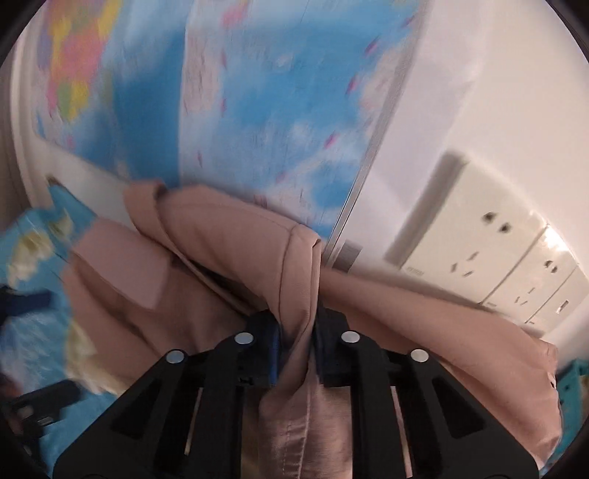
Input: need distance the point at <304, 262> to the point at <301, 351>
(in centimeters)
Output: about 4.1 cm
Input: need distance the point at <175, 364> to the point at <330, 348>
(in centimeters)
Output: about 5.9 cm
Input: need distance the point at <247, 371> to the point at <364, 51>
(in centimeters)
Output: about 16.7 cm
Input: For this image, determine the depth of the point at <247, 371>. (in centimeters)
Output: about 6.9 cm
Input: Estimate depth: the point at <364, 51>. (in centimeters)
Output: about 9.3 cm
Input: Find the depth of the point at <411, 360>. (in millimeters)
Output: about 66 mm
